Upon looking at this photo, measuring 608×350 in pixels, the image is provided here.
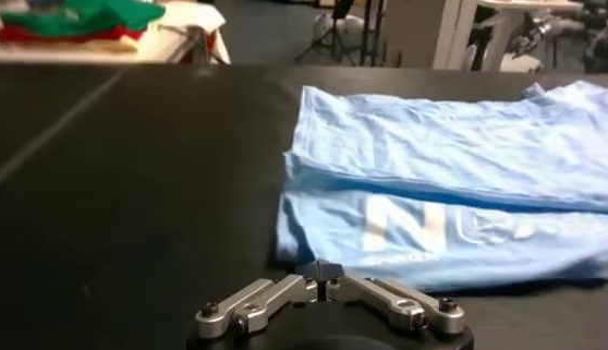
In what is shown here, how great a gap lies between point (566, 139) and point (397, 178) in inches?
9.28

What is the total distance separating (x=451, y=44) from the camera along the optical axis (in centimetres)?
125.9

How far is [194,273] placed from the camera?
0.235 meters

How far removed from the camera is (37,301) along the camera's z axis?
213 millimetres

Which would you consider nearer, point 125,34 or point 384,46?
point 125,34

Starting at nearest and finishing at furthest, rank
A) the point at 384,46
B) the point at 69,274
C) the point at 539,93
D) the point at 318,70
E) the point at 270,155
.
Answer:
the point at 69,274
the point at 270,155
the point at 539,93
the point at 318,70
the point at 384,46

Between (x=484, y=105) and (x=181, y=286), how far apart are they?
436 mm

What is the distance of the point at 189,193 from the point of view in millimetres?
307

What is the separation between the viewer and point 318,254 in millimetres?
257

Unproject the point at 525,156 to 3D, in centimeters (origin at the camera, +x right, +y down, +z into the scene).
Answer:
(22.7, -1.9, 36.6)

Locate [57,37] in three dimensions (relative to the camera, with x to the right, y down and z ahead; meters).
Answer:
(-0.427, -0.236, 0.617)

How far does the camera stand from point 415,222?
271 mm

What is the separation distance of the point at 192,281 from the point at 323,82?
38.3 centimetres

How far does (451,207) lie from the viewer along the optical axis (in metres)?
0.286

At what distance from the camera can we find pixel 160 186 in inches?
12.32

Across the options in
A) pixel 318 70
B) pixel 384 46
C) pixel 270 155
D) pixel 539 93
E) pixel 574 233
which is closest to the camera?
pixel 574 233

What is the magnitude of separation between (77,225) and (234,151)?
0.504 feet

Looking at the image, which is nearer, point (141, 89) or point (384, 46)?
point (141, 89)

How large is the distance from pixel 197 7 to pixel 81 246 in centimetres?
94.6

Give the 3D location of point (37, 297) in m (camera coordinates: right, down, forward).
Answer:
(-0.164, 0.075, 0.216)

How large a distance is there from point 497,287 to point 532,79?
481mm

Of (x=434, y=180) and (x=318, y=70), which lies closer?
(x=434, y=180)

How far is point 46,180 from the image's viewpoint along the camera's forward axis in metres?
0.315
